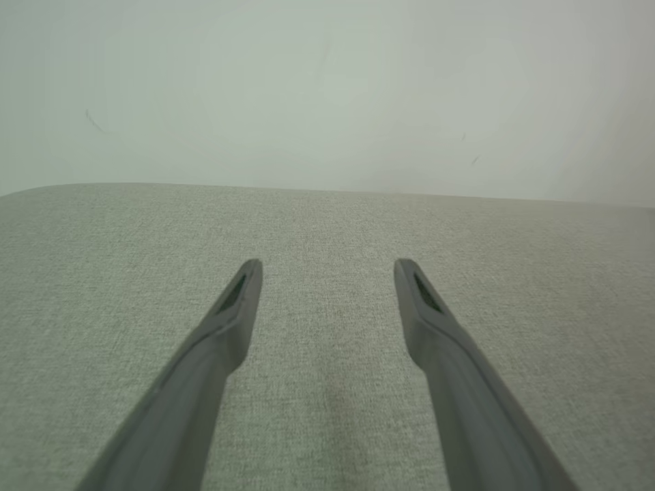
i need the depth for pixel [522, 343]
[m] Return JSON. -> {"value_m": 0.179}
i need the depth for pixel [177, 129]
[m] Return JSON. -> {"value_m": 0.437}
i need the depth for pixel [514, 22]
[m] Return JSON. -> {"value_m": 0.426}
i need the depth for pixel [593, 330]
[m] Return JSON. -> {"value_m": 0.192}
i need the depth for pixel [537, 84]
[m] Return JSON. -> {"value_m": 0.473}
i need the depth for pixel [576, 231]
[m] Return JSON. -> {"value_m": 0.308}
